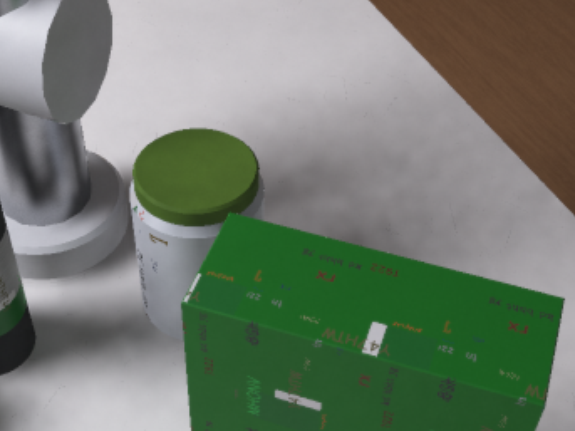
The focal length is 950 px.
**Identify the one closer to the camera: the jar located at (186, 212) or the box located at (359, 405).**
Comparing the jar located at (186, 212) and the box located at (359, 405), the smaller distance from the camera belongs to the box.

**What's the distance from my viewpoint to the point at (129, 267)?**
The point at (129, 267) is at a depth of 72.4 centimeters.

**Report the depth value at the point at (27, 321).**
Looking through the camera, the point at (27, 321) is about 64.7 centimeters away.

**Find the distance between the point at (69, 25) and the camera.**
Measured from the camera, the point at (69, 25) is 59.6 centimeters away.

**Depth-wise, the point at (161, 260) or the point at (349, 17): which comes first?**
Comparing how far the point at (161, 260) and the point at (349, 17) are from the camera, the nearer is the point at (161, 260).

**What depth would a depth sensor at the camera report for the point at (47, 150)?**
The distance between the lens and the point at (47, 150) is 65.7 centimeters.

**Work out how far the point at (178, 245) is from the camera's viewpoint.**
The distance from the camera to the point at (178, 245) is 59.9 centimeters.

